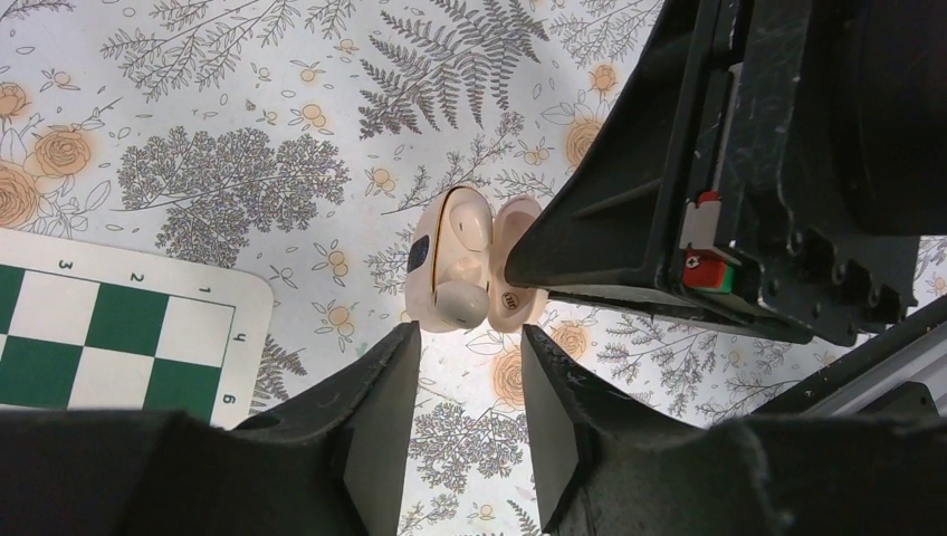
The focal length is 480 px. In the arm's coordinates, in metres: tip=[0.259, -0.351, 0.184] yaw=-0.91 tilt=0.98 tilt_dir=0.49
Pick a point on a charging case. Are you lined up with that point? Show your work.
Charging case: pixel (517, 304)
Spot straight below the gripper: (462, 332)
Gap right in the image ≈ 0.022 m
Gap up in the image ≈ 0.009 m
Image right, in the arm's axes = (cos(yaw), sin(yaw)) = (cos(-0.91), sin(-0.91)) = (0.614, -0.790)
Image up, in the arm's axes = (-sin(yaw), cos(yaw)) = (0.790, 0.614)
Move = gap right × image right + gap up × image up = 0.022 × (0.614, -0.790) + 0.009 × (0.790, 0.614) = (0.021, -0.012) m
Target = tip + move = (0.259, -0.351) + (0.021, -0.012) = (0.280, -0.363) m
Distance to move = √(0.021² + (-0.012)²) = 0.024 m
Lined up (within 0.02 m)? 0.024 ≥ 0.02, so no
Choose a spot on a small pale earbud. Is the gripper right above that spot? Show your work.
Small pale earbud: pixel (461, 300)
Spot straight below the gripper: (462, 332)
Gap right in the image ≈ -0.001 m
Gap up in the image ≈ 0.011 m
Image right, in the arm's axes = (cos(yaw), sin(yaw)) = (cos(-0.91), sin(-0.91)) = (0.614, -0.790)
Image up, in the arm's axes = (-sin(yaw), cos(yaw)) = (0.790, 0.614)
Move = gap right × image right + gap up × image up = -0.001 × (0.614, -0.790) + 0.011 × (0.790, 0.614) = (0.008, 0.008) m
Target = tip + move = (0.259, -0.351) + (0.008, 0.008) = (0.267, -0.343) m
Distance to move = √(0.008² + 0.008²) = 0.011 m
Lined up (within 0.02 m)? 0.011 < 0.02, so yes
